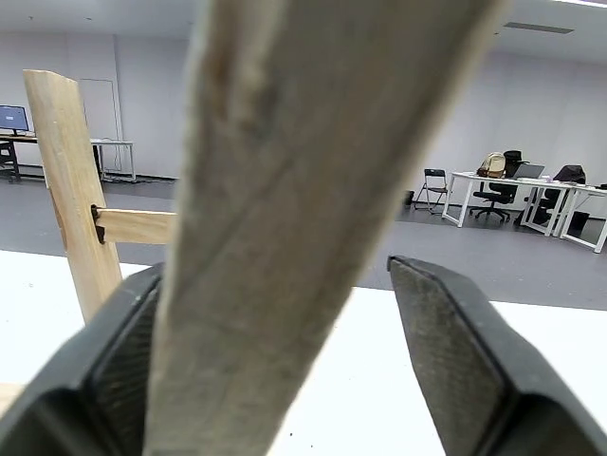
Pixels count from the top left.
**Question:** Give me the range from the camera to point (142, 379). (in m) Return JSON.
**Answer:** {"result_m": 0.065}

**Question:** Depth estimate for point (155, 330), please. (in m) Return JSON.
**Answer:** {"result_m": 0.068}

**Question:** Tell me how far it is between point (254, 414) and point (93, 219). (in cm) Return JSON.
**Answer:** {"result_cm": 22.5}

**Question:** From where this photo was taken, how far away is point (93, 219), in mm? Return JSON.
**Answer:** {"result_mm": 224}

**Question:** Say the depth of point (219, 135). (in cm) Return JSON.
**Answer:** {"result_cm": 4.9}

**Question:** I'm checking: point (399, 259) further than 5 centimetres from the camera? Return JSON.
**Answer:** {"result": true}

